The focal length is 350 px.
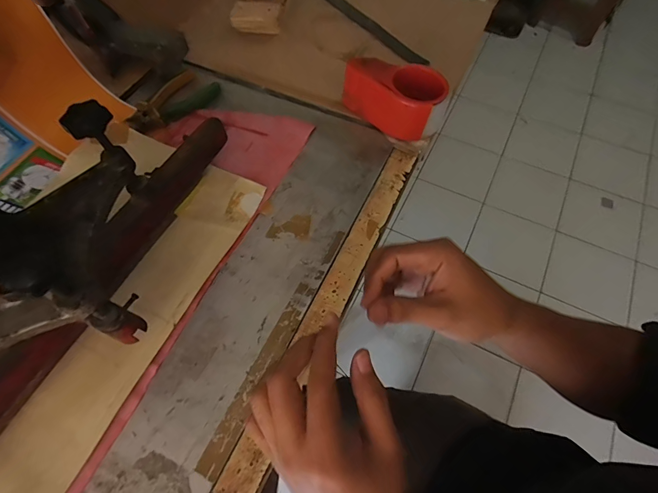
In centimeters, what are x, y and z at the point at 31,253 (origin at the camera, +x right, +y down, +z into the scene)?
(-22.2, 0.6, 26.4)

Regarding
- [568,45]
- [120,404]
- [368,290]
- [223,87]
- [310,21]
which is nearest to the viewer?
[368,290]

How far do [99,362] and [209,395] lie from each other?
11.7 centimetres

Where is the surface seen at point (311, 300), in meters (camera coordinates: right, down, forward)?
(-0.020, 0.059, 0.385)

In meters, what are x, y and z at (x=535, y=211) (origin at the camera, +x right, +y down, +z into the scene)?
(0.890, -0.150, 1.528)

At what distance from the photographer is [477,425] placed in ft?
1.711

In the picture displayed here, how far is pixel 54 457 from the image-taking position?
12.38 inches

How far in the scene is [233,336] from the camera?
14.43 inches

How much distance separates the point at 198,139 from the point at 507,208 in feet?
4.809

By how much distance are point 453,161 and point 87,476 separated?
160.0 cm

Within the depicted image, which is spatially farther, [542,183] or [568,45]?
[568,45]

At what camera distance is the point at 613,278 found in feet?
4.693

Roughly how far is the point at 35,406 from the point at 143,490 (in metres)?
0.136

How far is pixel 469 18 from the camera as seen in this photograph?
0.654 meters

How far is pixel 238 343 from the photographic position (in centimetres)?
36.3

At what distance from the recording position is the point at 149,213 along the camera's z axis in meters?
0.381

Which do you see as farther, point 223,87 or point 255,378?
point 223,87

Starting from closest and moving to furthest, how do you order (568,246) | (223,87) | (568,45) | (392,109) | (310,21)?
(392,109)
(223,87)
(310,21)
(568,246)
(568,45)

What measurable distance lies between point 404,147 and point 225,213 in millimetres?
255

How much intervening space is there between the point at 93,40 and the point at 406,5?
21.47 inches

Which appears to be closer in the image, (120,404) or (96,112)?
(96,112)

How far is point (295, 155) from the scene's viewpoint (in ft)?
1.587

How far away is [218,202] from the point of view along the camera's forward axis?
44.3 cm
